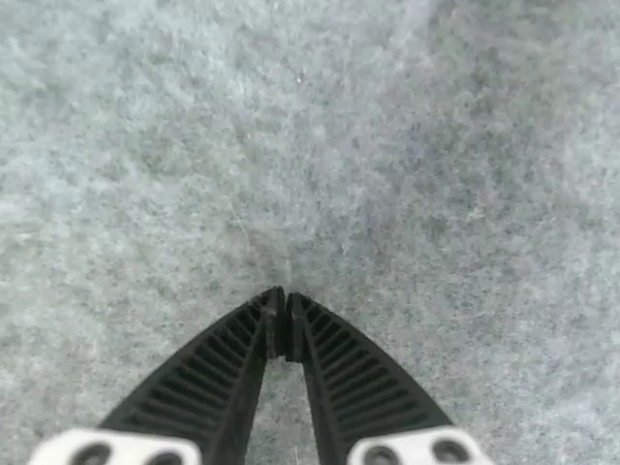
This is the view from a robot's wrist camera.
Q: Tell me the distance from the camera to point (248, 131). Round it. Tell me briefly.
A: Roughly 11 centimetres from the viewpoint.
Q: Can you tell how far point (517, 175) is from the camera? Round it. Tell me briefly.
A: Estimated at 12 centimetres.
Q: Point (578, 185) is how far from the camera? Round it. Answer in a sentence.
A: I'd estimate 13 centimetres.
